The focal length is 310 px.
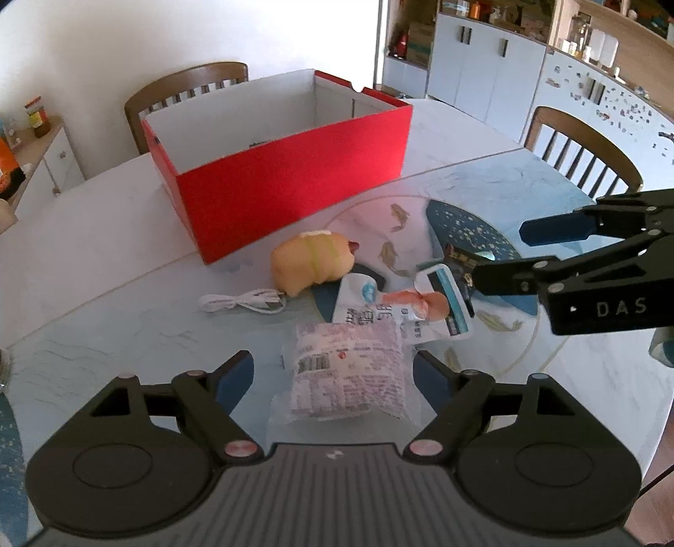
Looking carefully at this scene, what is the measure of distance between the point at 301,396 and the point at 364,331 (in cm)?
6.2

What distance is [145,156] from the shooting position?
1.509ft

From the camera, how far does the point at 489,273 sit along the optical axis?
156 mm

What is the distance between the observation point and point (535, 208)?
39.2 centimetres

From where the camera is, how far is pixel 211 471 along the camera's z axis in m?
0.051

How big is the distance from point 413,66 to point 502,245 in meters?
2.780

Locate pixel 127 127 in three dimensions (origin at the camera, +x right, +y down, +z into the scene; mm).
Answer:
(-744, -550, 858)

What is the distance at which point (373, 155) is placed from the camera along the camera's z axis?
0.347 meters

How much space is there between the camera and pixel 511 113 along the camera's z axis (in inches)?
69.61

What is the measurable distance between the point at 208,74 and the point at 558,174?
1067 millimetres

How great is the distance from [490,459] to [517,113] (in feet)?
7.955

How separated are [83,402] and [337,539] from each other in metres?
0.287

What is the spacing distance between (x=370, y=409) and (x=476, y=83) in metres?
2.551

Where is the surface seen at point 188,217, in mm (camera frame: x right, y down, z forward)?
(-126, -55, 251)

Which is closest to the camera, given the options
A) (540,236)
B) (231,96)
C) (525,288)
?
(525,288)

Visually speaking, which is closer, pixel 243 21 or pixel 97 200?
pixel 97 200

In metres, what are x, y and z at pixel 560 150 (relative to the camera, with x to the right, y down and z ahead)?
(1.413, -0.812, 1.469)

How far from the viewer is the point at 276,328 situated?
0.262m

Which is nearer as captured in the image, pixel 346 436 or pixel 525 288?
pixel 525 288

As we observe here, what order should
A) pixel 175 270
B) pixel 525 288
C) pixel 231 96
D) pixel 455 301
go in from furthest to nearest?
pixel 231 96 → pixel 175 270 → pixel 455 301 → pixel 525 288

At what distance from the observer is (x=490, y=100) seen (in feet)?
6.116

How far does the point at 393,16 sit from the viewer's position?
217.3 cm

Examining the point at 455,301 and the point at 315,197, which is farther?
the point at 315,197
